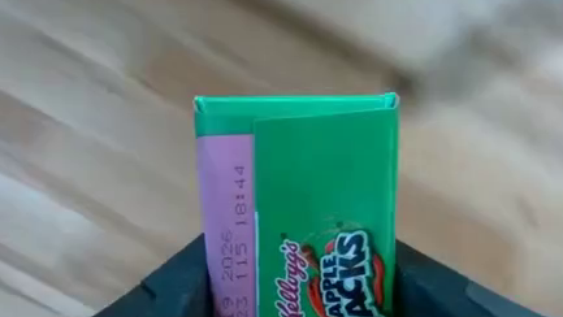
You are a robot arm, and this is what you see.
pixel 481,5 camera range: 12.5 inches.
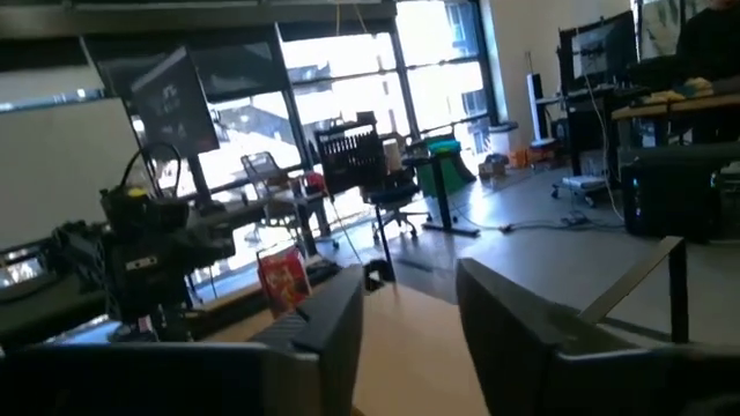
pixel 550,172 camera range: 192.1 inches.
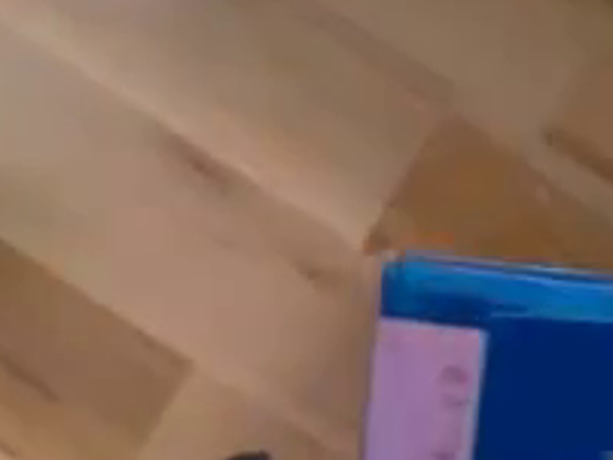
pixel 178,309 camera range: 9.3 inches.
